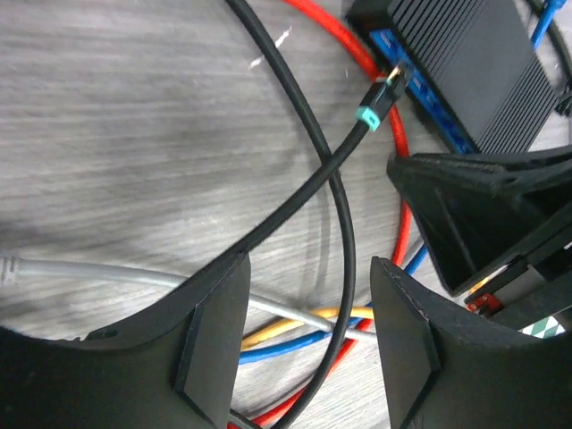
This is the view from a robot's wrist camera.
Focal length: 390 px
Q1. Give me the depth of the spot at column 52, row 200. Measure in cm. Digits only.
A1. 14.5

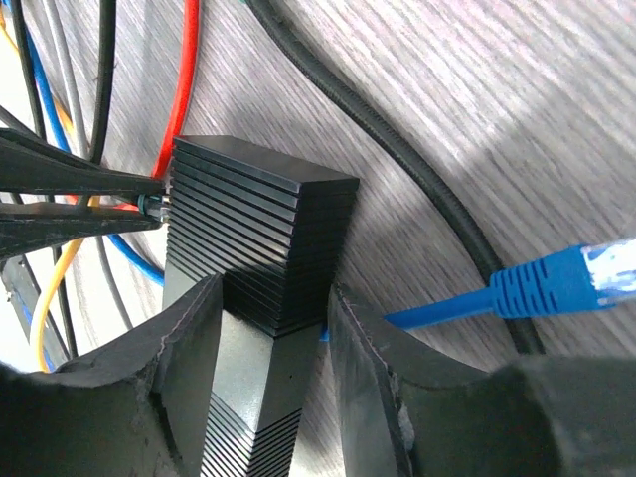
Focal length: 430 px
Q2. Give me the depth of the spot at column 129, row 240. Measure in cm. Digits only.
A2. 25.6

